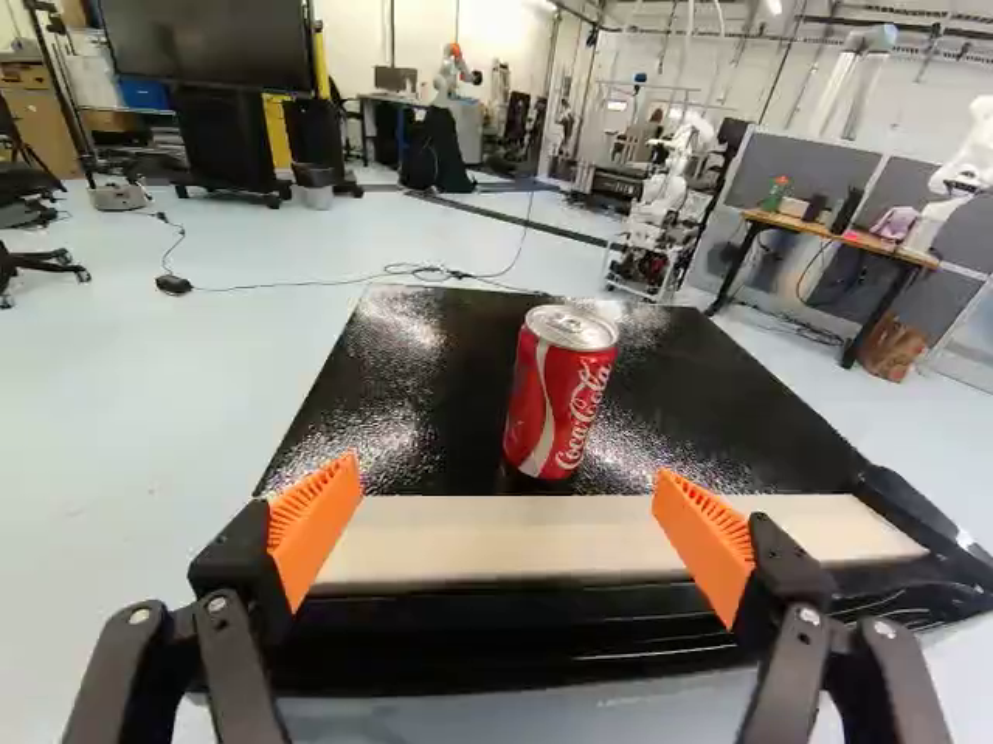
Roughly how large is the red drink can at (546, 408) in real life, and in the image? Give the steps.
True span ≈ 11.2 cm
Opposite edges: (524, 474), (579, 311)
Span in pixels = √((579 - 524)² + (474 - 311)²) = 172 px
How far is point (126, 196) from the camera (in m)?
2.981
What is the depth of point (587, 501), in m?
0.248
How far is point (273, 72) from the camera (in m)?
2.771
